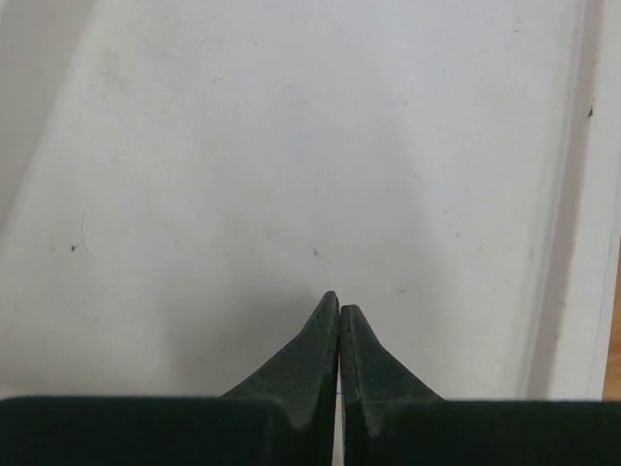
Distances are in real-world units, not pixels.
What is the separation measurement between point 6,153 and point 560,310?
6.73 inches

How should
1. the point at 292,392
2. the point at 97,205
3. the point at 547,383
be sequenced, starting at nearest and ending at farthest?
the point at 292,392 < the point at 547,383 < the point at 97,205

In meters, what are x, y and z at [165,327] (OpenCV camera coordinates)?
(-0.042, 0.028, 0.153)

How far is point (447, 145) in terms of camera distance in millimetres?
173

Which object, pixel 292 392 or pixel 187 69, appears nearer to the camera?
pixel 292 392

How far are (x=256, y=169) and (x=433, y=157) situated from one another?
0.059 meters

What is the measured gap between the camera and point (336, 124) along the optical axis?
17.3cm

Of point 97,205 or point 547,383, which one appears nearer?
point 547,383

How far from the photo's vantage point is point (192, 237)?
0.532 ft

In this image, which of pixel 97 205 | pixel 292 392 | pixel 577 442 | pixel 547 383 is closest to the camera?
pixel 577 442

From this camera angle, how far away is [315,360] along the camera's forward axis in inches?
3.86

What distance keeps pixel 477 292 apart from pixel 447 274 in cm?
1.1

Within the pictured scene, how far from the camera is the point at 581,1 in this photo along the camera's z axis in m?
0.185

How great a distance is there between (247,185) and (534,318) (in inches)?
3.95

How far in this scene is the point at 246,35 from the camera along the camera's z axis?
177 millimetres

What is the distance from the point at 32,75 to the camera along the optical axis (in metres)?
0.163

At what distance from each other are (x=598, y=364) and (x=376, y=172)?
0.089m

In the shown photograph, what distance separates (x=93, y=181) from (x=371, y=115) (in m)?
0.092

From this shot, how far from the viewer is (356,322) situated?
124 millimetres

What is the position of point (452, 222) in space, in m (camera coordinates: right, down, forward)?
(0.047, -0.004, 0.167)

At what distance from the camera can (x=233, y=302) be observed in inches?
6.18

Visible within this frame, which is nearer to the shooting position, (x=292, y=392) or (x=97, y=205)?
(x=292, y=392)

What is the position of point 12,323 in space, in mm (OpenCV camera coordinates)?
(-85, 26, 151)
